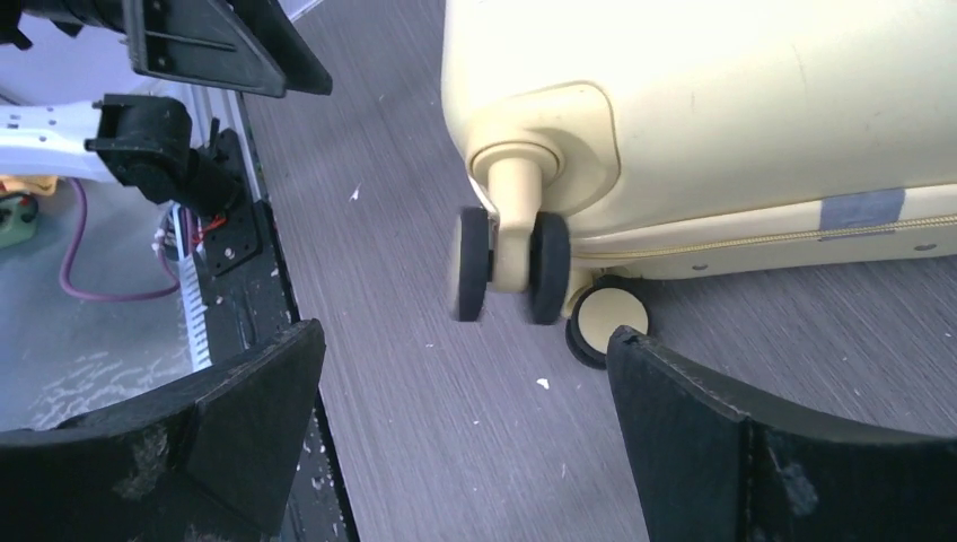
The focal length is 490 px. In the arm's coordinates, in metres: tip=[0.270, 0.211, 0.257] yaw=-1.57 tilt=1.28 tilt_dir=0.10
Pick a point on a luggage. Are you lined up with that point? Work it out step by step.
Luggage: pixel (699, 138)
Spot straight below the gripper: (570, 420)
Offset right in the image: about 0.085 m
Offset up in the image: about 0.084 m
Image right, in the arm's axes = (cos(yaw), sin(yaw)) = (cos(-1.57), sin(-1.57)) = (0.001, -1.000)
Image up, in the arm's axes = (-sin(yaw), cos(yaw)) = (1.000, 0.001)
Move = offset right * image right + offset up * image up = 0.085 * (0.001, -1.000) + 0.084 * (1.000, 0.001) = (0.084, -0.085) m
Target = tip + move = (0.270, 0.211) + (0.084, -0.085) = (0.354, 0.126) m
Length of the move = sqrt(0.084^2 + (-0.085)^2) = 0.120 m
Lined up (within 0.02 m)? 0.120 >= 0.02, so no
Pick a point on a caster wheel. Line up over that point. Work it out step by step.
Caster wheel: pixel (609, 307)
Spot straight below the gripper: (570, 420)
Offset right in the image: about 0.039 m
Offset up in the image: about 0.066 m
Image right, in the arm's axes = (cos(yaw), sin(yaw)) = (cos(-1.57), sin(-1.57)) = (0.001, -1.000)
Image up, in the arm's axes = (-sin(yaw), cos(yaw)) = (1.000, 0.001)
Move = offset right * image right + offset up * image up = 0.039 * (0.001, -1.000) + 0.066 * (1.000, 0.001) = (0.066, -0.039) m
Target = tip + move = (0.270, 0.211) + (0.066, -0.039) = (0.336, 0.172) m
Length of the move = sqrt(0.066^2 + (-0.039)^2) = 0.077 m
Lined up before moving (within 0.02 m)? 0.077 >= 0.02, so no
